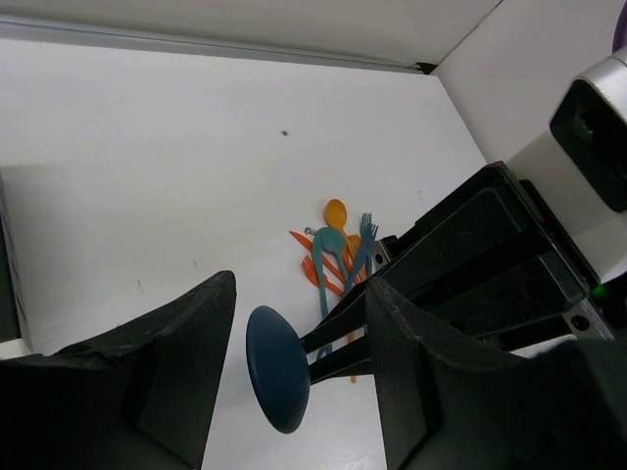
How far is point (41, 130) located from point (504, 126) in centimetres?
85.8

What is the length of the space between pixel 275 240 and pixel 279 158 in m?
0.136

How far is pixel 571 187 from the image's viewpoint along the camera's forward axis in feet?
0.478

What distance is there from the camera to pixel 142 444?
0.244 ft

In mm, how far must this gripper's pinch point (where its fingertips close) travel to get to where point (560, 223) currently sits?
106

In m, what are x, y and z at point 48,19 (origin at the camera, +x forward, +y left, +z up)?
(0.484, 0.337, 0.279)

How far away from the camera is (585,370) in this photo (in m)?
0.034

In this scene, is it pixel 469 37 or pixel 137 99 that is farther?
pixel 469 37

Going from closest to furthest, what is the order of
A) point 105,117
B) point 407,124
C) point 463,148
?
point 105,117 < point 407,124 < point 463,148

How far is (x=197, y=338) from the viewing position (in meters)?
0.106

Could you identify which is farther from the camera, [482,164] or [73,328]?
[482,164]

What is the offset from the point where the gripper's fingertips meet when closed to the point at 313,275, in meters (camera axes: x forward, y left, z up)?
(0.361, -0.005, -0.033)

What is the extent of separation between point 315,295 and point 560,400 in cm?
47.1

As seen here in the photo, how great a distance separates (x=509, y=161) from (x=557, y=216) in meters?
0.030

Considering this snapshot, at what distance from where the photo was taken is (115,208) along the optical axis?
0.418 meters

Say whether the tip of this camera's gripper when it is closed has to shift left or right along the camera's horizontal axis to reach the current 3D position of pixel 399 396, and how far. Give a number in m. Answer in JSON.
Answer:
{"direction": "right", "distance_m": 0.026}

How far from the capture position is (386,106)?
77.1cm

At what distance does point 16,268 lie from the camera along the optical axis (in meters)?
0.344

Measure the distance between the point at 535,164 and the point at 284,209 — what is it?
1.320 ft

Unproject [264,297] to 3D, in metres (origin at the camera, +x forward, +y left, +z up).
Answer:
(0.465, 0.060, -0.071)

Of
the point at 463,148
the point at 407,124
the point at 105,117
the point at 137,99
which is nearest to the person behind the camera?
the point at 105,117

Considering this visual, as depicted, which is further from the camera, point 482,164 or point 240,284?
point 482,164

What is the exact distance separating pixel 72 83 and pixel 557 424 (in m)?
0.554

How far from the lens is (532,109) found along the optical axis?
80.3 centimetres

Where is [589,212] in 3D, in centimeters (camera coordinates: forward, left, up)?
(14.3, -10.4, 1.0)

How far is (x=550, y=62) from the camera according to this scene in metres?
0.761

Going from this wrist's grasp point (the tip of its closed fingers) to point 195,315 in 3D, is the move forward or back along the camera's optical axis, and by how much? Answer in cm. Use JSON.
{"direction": "back", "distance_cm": 4.6}
